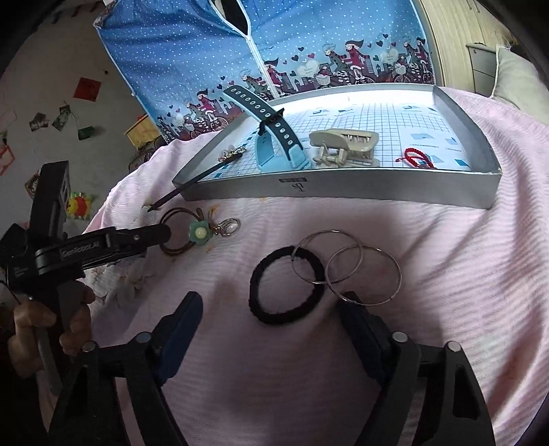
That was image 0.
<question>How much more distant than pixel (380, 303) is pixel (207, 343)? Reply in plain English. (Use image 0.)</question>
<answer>That's about 2.3 cm.</answer>
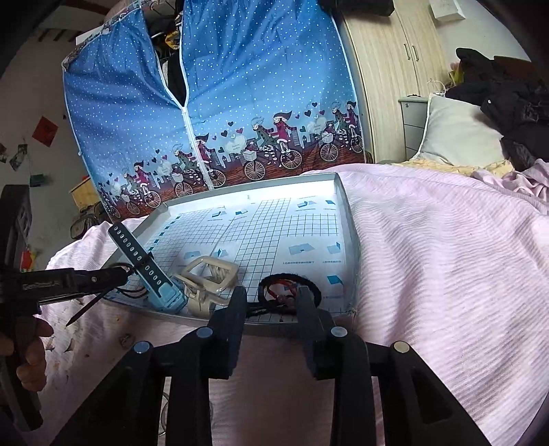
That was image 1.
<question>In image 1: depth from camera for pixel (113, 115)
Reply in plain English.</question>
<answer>The depth is 70.9 cm.</answer>
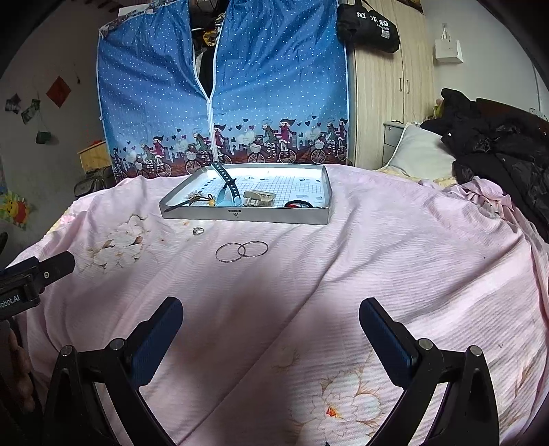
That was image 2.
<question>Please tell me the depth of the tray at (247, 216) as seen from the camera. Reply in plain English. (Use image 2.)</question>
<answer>I'd estimate 36.8 cm.</answer>
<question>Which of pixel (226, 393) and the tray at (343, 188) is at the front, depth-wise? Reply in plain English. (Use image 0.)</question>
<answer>Pixel (226, 393), by the look of it.</answer>
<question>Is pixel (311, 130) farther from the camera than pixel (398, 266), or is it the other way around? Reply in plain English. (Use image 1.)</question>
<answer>Pixel (311, 130), by depth.</answer>
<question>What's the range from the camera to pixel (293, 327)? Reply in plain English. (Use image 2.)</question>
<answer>Pixel (293, 327) sits about 18.5 cm away.</answer>
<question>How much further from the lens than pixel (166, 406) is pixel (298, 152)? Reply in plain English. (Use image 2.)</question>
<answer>That's about 97.9 cm.</answer>
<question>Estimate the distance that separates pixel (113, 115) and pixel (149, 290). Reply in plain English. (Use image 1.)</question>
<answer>They're about 111.4 cm apart.</answer>
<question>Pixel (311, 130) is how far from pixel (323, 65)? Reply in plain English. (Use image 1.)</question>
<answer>Roughly 32.2 cm in a straight line.</answer>
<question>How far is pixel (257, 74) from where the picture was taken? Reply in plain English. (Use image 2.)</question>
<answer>Depth: 85.6 cm.</answer>
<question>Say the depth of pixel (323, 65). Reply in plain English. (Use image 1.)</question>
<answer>Depth: 65.6 cm.</answer>
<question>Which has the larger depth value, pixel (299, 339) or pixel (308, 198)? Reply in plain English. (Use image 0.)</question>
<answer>I think pixel (308, 198).</answer>
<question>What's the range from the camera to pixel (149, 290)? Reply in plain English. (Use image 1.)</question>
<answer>17.0 cm, roughly.</answer>
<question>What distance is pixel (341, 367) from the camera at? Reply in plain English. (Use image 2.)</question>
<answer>The depth is 14.3 cm.</answer>
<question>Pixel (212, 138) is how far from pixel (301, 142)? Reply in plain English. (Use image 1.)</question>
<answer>Close to 38.7 cm.</answer>
